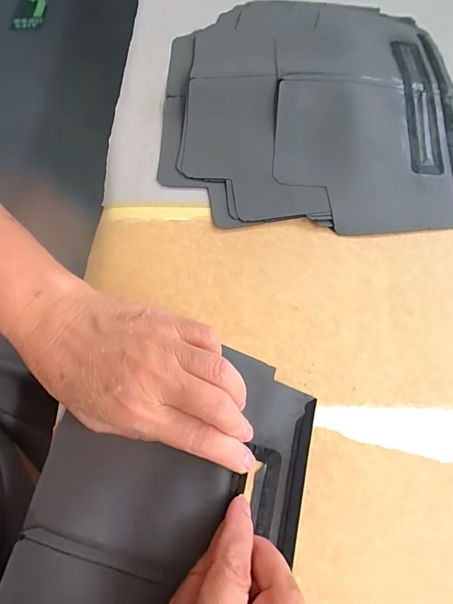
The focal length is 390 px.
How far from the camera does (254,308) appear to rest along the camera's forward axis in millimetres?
299

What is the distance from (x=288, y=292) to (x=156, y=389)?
13.3 centimetres

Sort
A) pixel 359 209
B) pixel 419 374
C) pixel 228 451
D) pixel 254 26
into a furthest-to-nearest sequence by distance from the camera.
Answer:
pixel 254 26 > pixel 359 209 > pixel 419 374 > pixel 228 451

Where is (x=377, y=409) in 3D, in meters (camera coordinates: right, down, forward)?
(0.102, 0.072, 0.271)

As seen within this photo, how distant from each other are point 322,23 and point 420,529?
45.5 centimetres

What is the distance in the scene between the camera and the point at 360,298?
0.993ft

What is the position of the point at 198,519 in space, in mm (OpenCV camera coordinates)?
(-18, 133, 245)

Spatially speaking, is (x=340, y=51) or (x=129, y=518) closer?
(x=129, y=518)

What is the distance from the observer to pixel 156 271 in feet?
1.019

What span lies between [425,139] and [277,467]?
0.302 metres

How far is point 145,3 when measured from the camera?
1.405ft

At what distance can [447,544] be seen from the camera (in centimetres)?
24.2

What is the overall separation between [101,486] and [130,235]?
0.187 m

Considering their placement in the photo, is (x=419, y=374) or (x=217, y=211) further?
(x=217, y=211)

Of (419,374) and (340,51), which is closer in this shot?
(419,374)

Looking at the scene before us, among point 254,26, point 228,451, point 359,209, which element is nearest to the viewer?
point 228,451

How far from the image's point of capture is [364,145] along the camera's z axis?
1.093 feet

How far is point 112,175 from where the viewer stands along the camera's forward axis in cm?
35.1

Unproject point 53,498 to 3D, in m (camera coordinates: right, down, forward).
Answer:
(-0.110, 0.125, 0.252)

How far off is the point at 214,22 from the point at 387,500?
1.596 feet

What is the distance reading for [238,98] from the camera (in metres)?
0.350

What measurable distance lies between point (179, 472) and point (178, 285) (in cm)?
13.3

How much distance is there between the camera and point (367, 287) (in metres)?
0.306
